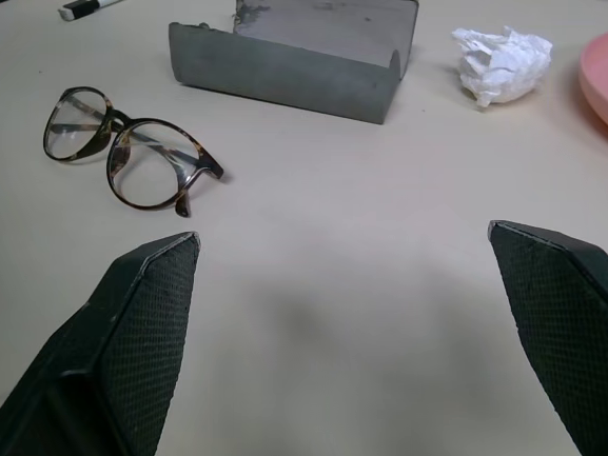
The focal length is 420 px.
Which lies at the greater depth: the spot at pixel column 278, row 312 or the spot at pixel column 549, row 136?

The spot at pixel column 549, row 136.

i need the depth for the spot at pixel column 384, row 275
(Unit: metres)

0.166 meters.

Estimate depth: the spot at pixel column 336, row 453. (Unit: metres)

0.113 meters.

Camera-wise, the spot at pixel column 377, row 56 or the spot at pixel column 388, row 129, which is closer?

The spot at pixel column 388, row 129.

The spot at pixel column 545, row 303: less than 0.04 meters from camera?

No.

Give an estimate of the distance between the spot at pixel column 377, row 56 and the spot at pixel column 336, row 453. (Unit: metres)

0.287 meters.

